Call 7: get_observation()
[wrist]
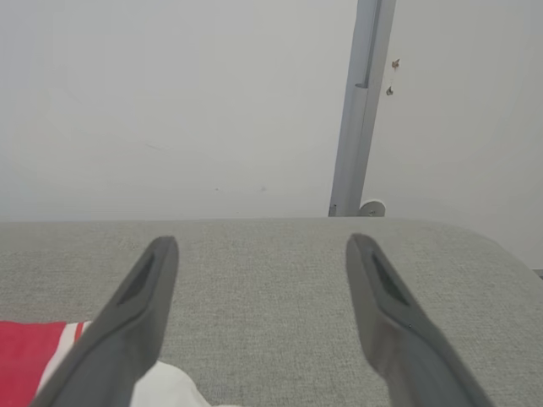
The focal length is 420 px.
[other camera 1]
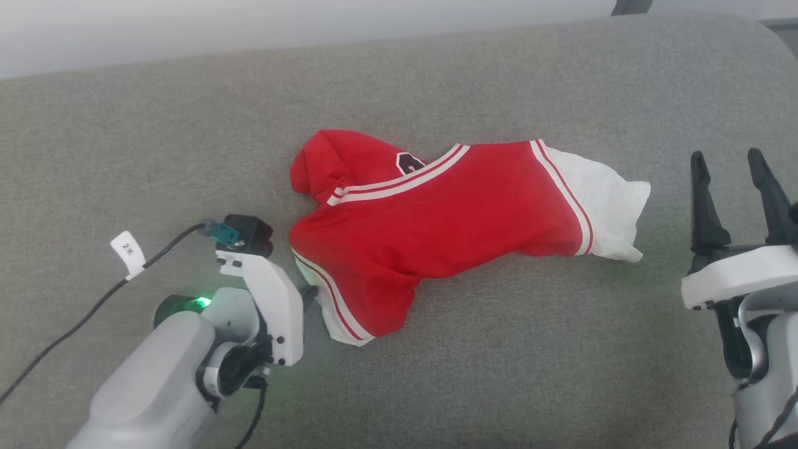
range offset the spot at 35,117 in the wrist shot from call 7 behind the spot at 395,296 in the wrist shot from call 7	40.8cm.
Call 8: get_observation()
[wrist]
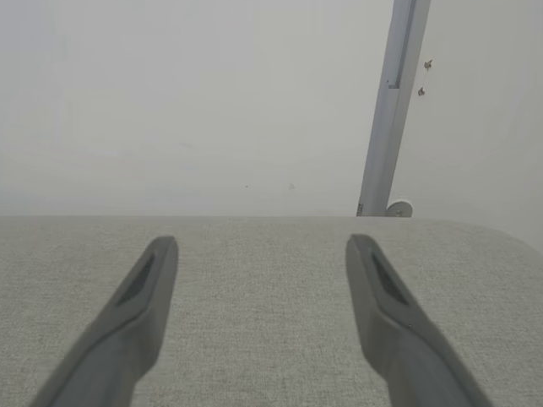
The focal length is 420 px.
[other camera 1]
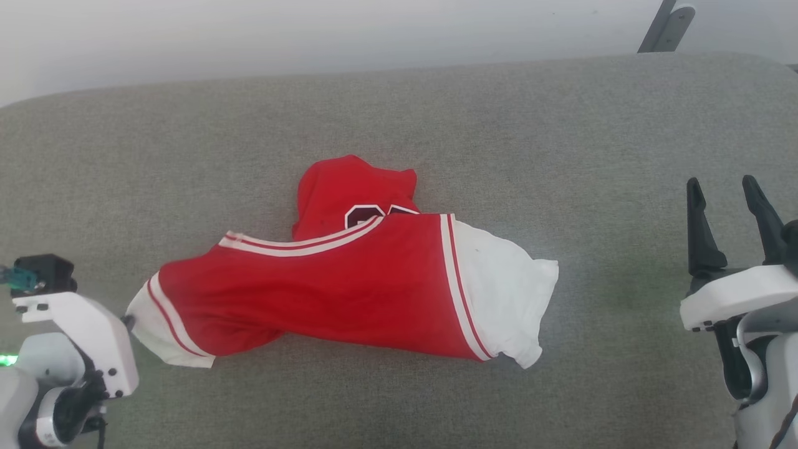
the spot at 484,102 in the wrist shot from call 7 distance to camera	64.8cm.
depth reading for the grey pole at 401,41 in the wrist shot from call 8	57.4cm.
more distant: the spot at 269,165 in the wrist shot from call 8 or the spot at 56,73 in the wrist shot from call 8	The spot at 269,165 in the wrist shot from call 8.
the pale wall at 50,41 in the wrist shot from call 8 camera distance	47.3cm.
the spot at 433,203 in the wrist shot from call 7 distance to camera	73.1cm.
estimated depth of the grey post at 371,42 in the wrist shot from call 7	57.4cm.
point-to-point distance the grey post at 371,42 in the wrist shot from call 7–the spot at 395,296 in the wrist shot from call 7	55.4cm.
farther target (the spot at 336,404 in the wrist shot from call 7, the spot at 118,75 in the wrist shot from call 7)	The spot at 118,75 in the wrist shot from call 7.
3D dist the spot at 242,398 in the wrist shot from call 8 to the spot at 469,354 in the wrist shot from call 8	16.1cm.
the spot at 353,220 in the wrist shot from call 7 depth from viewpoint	46.2cm.
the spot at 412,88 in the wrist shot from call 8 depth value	60.8cm.
